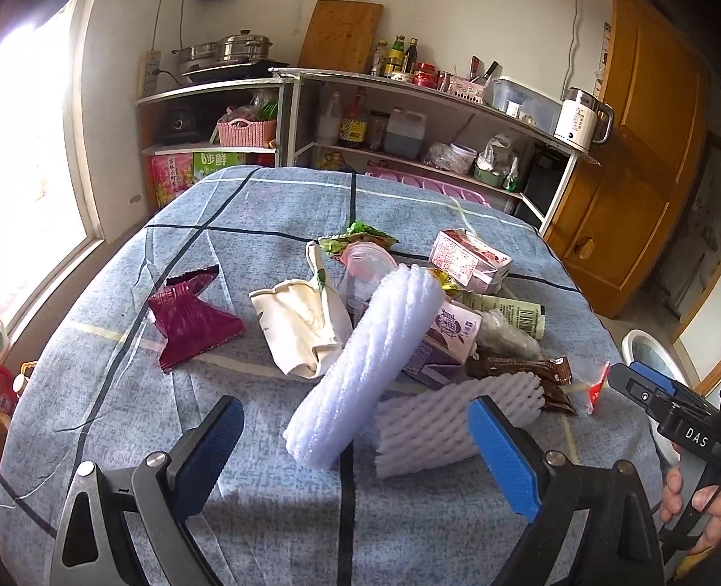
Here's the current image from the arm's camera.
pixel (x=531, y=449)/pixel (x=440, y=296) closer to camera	pixel (x=531, y=449)
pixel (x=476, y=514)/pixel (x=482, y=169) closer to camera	pixel (x=476, y=514)
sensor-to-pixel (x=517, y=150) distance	1.119 meters
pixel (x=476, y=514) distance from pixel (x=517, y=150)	1.478 meters
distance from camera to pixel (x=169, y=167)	0.990 meters
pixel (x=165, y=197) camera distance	1.084 meters
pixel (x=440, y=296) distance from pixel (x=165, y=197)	1.428 meters
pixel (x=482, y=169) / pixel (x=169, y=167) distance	1.387 meters
